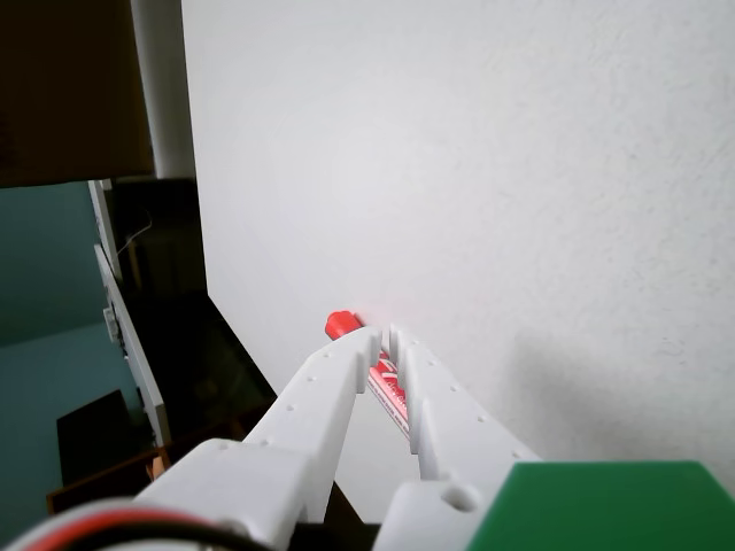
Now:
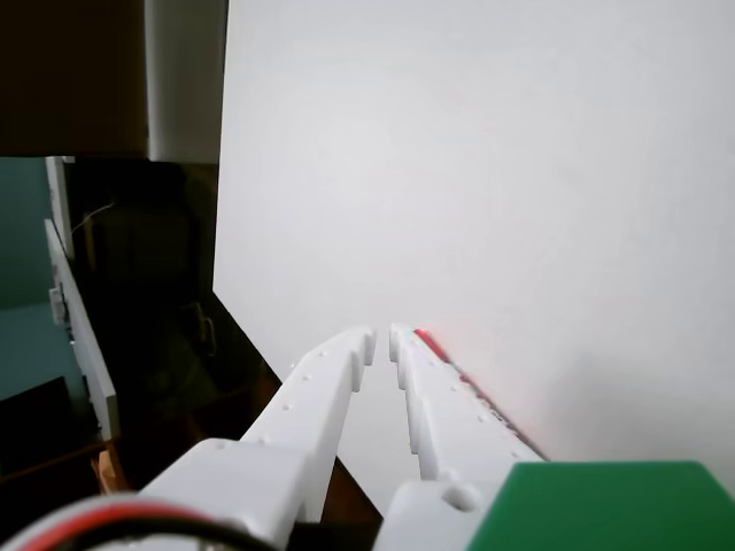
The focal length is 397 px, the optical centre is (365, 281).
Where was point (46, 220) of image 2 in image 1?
[96, 246]
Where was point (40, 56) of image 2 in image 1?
[45, 92]
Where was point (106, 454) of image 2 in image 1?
[159, 459]
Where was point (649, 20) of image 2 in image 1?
out of view
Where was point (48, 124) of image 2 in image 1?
[60, 155]
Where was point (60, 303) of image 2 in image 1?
[113, 322]
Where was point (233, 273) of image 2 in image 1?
[211, 281]
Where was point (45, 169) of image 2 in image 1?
[90, 198]
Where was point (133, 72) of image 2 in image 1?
[134, 97]
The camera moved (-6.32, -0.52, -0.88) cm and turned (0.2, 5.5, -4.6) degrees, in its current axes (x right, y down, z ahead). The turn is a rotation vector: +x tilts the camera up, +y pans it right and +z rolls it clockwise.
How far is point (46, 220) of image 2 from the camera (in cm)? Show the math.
Match in image 1: (96, 246)
Lens distortion: small
Without the rotation = (96, 246) rotated by (-0.2, -5.5, 4.6) degrees = (41, 220)
Parallax in x = 41 − 46 = -5 px, too small to triangulate
Depth ≈ 424.3 cm
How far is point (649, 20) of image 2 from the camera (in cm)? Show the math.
Match in image 1: out of view, so can't triangulate
Depth ≈ 11.3 cm
